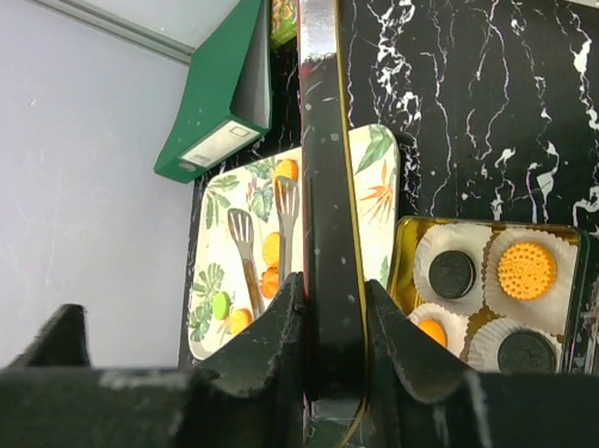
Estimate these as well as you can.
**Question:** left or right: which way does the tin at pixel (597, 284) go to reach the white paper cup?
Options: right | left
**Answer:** left

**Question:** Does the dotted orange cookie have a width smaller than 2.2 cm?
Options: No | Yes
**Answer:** No

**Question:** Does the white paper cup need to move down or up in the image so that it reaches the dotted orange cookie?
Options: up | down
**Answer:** up

